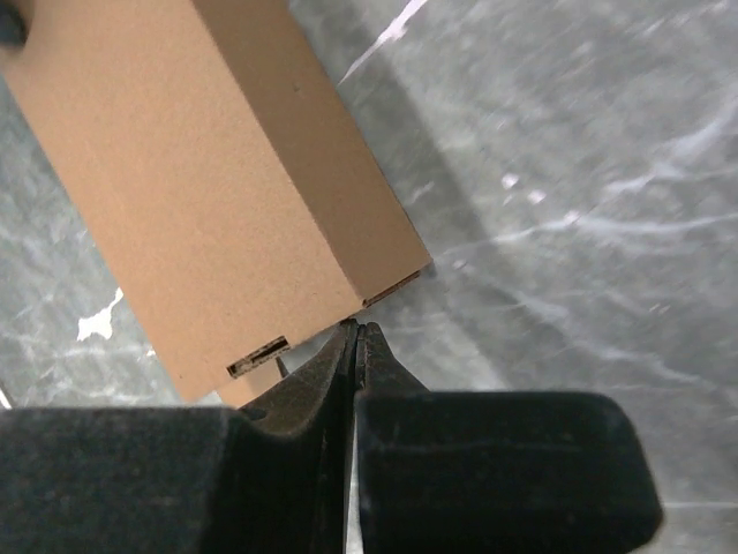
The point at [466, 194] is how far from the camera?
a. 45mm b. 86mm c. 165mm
c
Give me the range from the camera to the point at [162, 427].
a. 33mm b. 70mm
a
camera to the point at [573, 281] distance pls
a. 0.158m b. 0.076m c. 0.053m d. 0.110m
a
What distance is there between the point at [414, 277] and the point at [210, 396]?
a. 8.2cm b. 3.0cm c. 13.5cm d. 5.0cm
c
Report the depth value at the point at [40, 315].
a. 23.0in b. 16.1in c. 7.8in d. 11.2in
d
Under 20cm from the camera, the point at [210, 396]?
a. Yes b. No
b
